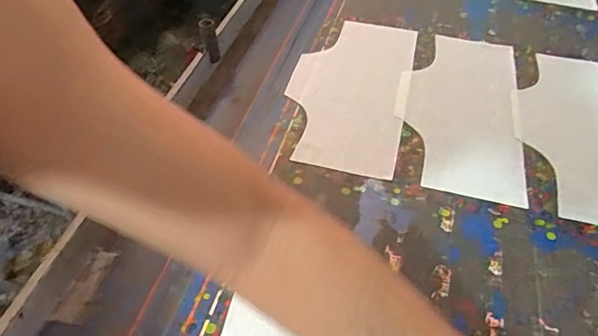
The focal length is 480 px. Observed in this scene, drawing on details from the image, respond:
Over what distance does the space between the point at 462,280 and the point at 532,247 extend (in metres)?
0.092

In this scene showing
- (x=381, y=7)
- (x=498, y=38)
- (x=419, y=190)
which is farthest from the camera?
(x=381, y=7)

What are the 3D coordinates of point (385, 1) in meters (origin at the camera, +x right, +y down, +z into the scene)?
(0.158, -0.300, 0.843)

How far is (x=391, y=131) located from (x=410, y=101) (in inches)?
2.72

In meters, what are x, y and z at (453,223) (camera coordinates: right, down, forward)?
(0.168, 0.060, 0.513)

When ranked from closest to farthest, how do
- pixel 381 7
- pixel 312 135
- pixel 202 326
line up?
1. pixel 202 326
2. pixel 312 135
3. pixel 381 7

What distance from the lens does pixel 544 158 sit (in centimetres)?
57.8

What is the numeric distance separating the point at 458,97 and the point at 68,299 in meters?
0.519

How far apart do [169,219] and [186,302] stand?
0.664ft

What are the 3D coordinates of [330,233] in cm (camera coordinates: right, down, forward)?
(2.2, 4.4, 32.5)

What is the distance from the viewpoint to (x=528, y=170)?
22.71 inches

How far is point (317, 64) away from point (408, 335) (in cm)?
45.6

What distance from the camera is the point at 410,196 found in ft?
1.752

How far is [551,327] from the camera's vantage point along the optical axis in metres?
0.438

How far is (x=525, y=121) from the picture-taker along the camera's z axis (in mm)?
621

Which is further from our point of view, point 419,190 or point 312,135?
point 312,135

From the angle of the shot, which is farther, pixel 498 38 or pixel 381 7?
pixel 381 7

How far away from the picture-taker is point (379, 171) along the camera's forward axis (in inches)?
21.82

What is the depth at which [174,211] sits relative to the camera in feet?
0.900

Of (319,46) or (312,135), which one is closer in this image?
(312,135)

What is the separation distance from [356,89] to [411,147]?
0.132m

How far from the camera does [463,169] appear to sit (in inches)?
21.78

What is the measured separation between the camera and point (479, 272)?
47.6 cm
